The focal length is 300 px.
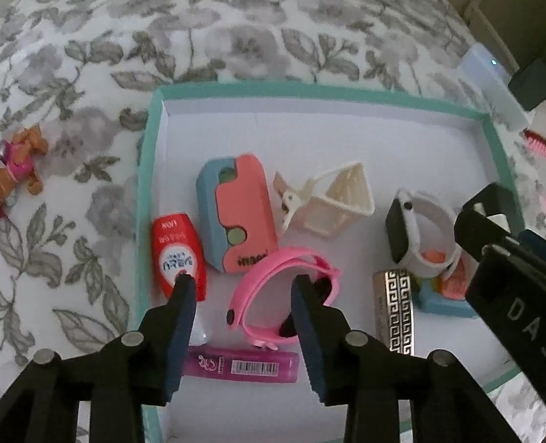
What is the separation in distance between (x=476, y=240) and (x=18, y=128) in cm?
34.2

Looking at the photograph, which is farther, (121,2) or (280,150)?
(121,2)

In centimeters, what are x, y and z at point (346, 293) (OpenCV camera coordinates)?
(4.8, 4.7, 18.8)

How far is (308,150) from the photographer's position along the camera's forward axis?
0.211 metres

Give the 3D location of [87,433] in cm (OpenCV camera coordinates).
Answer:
(-12.1, 14.9, 13.8)

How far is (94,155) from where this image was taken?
191mm

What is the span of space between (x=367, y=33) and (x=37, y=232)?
14.15 inches

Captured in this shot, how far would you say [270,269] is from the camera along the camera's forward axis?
150 mm

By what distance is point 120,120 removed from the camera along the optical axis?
0.655 ft

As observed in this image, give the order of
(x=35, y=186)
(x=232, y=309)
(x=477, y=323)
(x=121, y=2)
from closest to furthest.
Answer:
(x=232, y=309)
(x=35, y=186)
(x=477, y=323)
(x=121, y=2)

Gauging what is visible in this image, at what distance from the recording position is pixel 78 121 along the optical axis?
0.638 ft

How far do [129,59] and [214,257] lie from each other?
0.196 metres

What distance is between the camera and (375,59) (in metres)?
0.251

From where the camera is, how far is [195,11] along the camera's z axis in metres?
0.243

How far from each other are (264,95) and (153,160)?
89 mm

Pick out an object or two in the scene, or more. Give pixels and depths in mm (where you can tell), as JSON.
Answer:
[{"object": "teal-rimmed tray", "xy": [145, 183], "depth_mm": 163}, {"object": "pink wristband", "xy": [272, 286]}, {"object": "floral bedspread", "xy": [47, 76], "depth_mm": 202}]

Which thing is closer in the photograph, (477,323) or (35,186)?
(35,186)

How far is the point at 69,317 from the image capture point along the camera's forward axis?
0.522 ft
